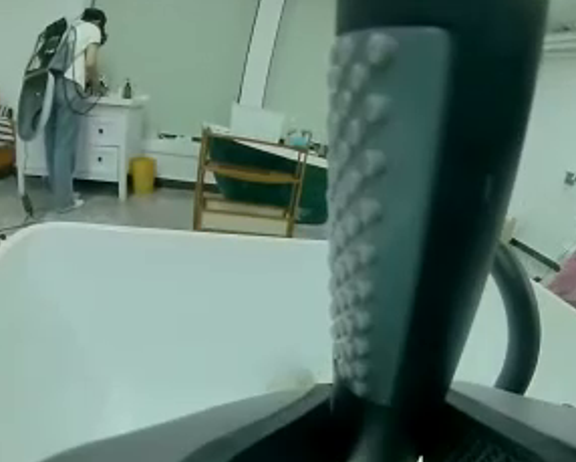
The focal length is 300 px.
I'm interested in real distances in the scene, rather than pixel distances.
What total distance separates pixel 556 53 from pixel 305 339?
14.354 ft

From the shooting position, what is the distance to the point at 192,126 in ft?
9.71

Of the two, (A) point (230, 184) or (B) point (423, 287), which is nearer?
(B) point (423, 287)

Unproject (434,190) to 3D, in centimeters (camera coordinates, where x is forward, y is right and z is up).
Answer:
(5.5, 2.9, 0.8)

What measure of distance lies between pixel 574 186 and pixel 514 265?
363.9 centimetres

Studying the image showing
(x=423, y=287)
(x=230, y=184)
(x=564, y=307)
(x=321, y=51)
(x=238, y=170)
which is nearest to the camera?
(x=423, y=287)

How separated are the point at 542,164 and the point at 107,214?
4401mm

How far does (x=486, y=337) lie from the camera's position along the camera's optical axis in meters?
0.85

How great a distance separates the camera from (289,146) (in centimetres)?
200.1

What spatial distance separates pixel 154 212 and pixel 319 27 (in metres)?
2.27

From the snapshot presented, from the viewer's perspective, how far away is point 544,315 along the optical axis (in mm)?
689

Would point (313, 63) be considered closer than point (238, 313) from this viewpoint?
No

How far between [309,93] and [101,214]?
2.14m

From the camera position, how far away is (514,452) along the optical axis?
0.172ft

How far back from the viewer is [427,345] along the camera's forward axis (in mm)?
64

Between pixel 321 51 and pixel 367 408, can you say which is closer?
pixel 367 408

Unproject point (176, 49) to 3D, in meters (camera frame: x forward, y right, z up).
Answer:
(2.641, -1.098, 1.655)

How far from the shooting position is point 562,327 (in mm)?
629

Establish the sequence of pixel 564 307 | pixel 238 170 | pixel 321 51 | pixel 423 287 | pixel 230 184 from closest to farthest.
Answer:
1. pixel 423 287
2. pixel 564 307
3. pixel 238 170
4. pixel 230 184
5. pixel 321 51

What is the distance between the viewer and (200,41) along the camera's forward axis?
2646 millimetres

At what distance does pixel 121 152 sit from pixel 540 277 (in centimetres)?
385.5

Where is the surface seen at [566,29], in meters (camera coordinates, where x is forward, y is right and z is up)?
(2.249, 3.141, 2.536)

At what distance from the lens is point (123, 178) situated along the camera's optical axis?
8.001 ft
